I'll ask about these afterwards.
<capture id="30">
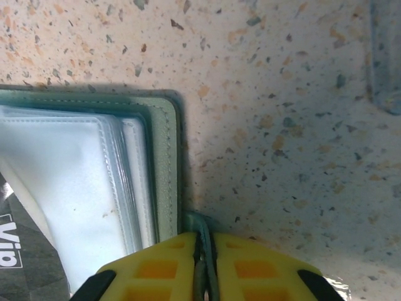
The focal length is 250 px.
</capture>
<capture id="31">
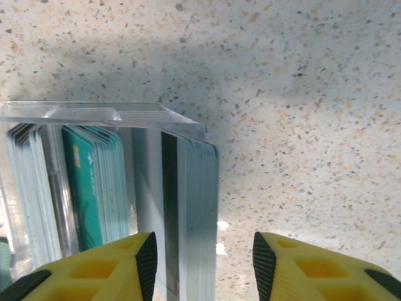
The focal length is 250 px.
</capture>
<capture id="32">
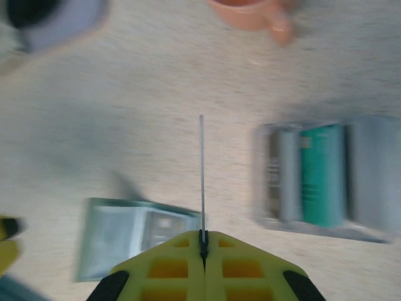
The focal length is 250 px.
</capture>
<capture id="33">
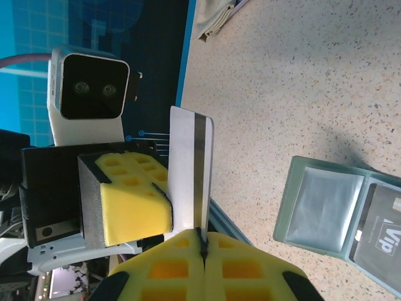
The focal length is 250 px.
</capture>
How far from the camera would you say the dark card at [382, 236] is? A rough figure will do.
approximately 23 cm
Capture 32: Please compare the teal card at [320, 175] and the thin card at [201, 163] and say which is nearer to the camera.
the teal card
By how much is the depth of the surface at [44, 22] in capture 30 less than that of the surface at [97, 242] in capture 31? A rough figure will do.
3 cm
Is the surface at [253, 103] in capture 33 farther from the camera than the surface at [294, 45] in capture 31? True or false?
true
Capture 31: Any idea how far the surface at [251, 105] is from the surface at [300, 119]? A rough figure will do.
approximately 3 cm
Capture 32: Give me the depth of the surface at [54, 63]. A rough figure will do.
approximately 42 cm
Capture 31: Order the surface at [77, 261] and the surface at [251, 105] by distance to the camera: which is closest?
the surface at [77, 261]
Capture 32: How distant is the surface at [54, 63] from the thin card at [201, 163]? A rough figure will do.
approximately 33 cm
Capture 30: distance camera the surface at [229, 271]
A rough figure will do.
approximately 6 cm
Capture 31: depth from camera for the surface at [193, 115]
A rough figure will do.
approximately 16 cm
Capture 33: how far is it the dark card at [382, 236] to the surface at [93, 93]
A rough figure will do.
approximately 27 cm
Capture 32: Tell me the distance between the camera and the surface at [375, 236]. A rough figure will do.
approximately 24 cm
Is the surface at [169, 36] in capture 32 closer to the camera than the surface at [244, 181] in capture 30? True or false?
false
